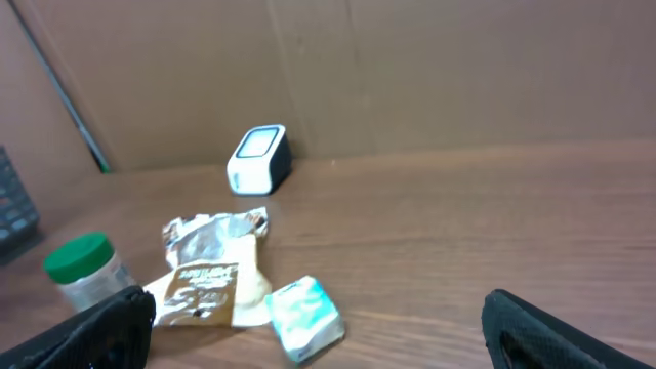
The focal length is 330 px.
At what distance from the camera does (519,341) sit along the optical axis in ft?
0.268

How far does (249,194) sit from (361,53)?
313mm

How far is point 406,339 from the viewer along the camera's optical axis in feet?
0.924

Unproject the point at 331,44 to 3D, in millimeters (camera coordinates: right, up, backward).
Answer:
(11, 240, -577)

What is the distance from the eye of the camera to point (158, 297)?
0.324 meters

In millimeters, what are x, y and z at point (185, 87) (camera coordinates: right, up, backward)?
(-313, 213, -740)

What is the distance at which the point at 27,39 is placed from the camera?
864 mm

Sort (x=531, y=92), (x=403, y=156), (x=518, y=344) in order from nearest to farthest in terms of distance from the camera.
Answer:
(x=518, y=344) → (x=531, y=92) → (x=403, y=156)

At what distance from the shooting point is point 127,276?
0.417 metres

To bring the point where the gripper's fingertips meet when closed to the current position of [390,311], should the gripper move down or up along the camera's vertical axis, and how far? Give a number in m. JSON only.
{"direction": "down", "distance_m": 0.085}

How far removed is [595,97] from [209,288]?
579 mm

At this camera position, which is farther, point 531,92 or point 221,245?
point 531,92

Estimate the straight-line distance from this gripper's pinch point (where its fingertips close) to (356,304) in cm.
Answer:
25.0

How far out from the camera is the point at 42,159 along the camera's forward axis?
0.911m

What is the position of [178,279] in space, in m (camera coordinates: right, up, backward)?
(-0.150, -0.099, -0.339)

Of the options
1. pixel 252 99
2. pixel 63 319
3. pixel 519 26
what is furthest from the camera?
pixel 252 99

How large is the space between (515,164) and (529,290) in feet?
0.825

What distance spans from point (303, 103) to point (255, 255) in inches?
14.72

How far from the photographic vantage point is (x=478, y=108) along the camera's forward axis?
0.544 meters

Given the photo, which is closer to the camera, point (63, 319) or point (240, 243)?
point (240, 243)

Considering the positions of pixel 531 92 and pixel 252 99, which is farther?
pixel 252 99

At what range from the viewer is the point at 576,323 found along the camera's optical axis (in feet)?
0.852

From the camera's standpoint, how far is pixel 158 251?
0.502 m

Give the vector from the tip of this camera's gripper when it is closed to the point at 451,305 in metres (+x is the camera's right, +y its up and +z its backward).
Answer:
(0.115, -0.077, -0.205)

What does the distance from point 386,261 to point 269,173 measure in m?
0.276

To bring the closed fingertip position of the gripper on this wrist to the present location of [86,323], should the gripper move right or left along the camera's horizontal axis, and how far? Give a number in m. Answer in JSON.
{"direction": "left", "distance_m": 0.049}

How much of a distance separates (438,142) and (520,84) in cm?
15.4
